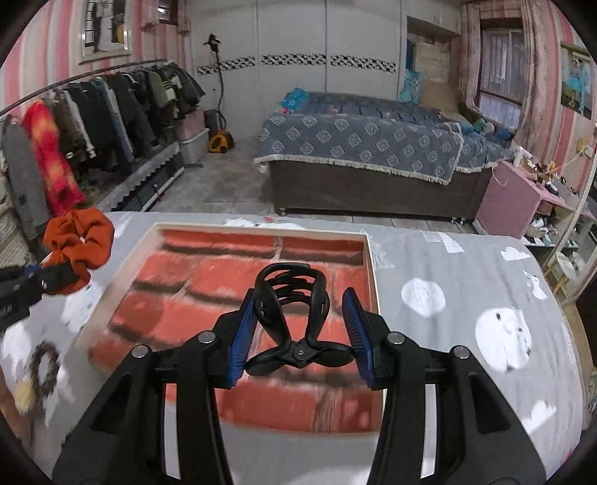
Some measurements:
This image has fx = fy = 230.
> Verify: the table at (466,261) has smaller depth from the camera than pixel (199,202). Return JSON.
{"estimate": true}
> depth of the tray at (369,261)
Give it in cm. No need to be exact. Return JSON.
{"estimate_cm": 27}
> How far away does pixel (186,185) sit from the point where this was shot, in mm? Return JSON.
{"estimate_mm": 2148}
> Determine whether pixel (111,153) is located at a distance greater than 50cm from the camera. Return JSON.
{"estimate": true}
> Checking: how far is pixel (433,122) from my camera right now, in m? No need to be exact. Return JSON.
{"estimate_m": 2.11}
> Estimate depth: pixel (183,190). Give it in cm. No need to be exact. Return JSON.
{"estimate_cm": 208}
